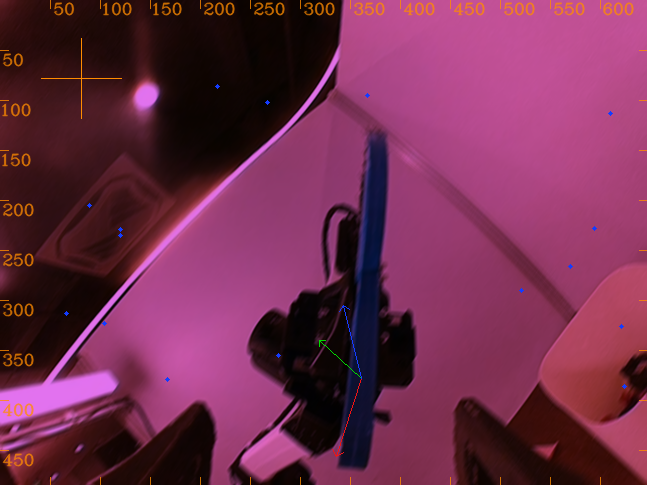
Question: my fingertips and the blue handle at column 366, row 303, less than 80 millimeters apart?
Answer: yes

